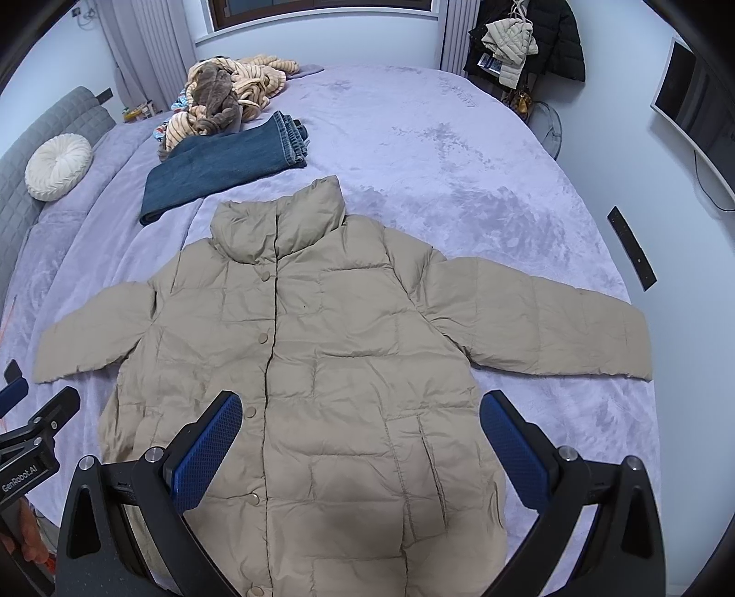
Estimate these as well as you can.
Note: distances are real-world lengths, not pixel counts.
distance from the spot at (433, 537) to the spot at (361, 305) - 30.7 centimeters
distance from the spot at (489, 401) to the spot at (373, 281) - 30.9 centimeters
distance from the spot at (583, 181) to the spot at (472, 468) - 167.2 centimeters
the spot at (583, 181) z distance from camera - 108.4 centimeters
